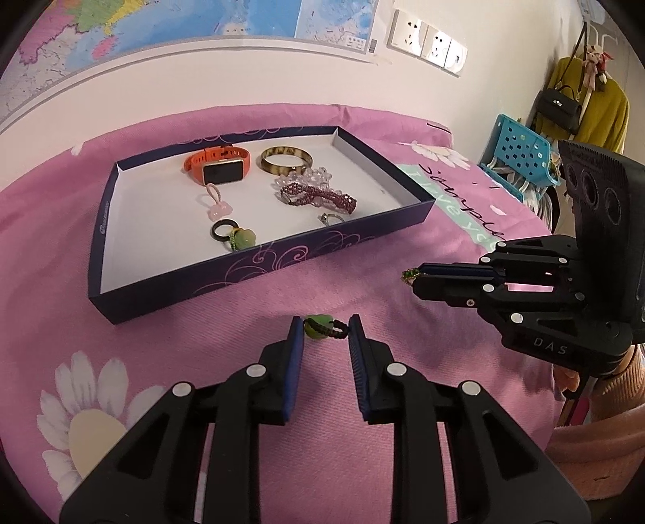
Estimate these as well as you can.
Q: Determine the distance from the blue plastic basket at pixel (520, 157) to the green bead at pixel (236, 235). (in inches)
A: My estimate is 36.2 in.
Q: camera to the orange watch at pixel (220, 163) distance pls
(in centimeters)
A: Around 21.1 cm.
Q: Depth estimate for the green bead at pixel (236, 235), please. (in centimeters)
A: Roughly 17.4 cm from the viewpoint.
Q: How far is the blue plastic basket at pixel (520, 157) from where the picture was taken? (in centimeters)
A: That's 60.1 cm.
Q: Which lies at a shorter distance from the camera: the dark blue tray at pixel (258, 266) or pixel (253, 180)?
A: That would be the dark blue tray at pixel (258, 266).
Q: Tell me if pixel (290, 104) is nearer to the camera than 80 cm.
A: yes
